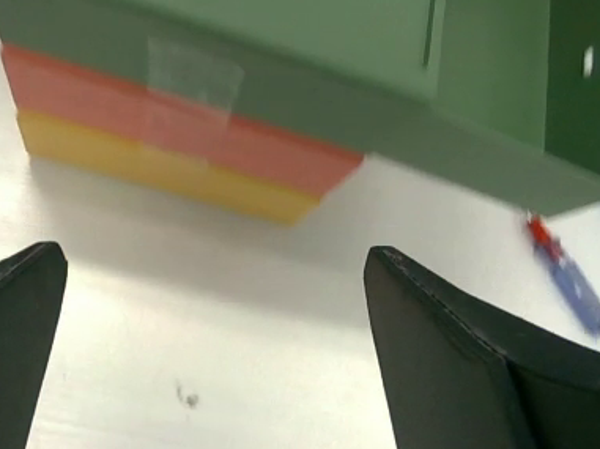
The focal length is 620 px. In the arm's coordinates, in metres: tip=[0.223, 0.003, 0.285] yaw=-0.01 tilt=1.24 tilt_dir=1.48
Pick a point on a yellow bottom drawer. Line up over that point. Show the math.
Yellow bottom drawer: pixel (52, 137)
Going straight down, the gripper lands at: (132, 351)
Offset right in the picture ≈ -0.060 m
Offset up in the picture ≈ 0.121 m
Picture right, in the arm's axes = (cos(yaw), sin(yaw)) = (cos(-0.01), sin(-0.01)) = (1.000, -0.010)
Picture up, in the arm's axes = (-sin(yaw), cos(yaw)) = (0.010, 1.000)
Move = offset right × picture right + offset up × picture up = -0.060 × (1.000, -0.010) + 0.121 × (0.010, 1.000) = (-0.059, 0.122) m
Target = tip + move = (0.223, 0.003) + (-0.059, 0.122) = (0.164, 0.125) m
Distance to move = √((-0.059)² + 0.122²) = 0.136 m
Lined up before moving (within 0.02 m)? 0.136 ≥ 0.02, so no
